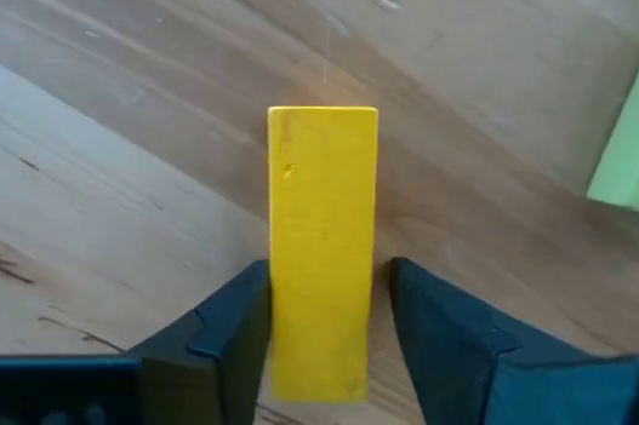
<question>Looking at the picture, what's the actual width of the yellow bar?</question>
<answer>2.4 cm.</answer>
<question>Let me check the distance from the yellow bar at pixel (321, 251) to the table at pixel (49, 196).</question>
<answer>7.7 cm.</answer>
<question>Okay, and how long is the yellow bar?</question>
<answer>7.3 cm.</answer>
